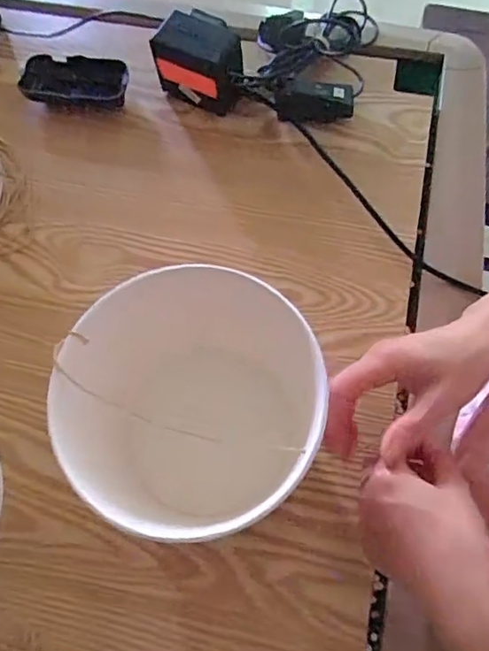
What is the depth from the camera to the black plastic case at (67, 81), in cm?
57.9
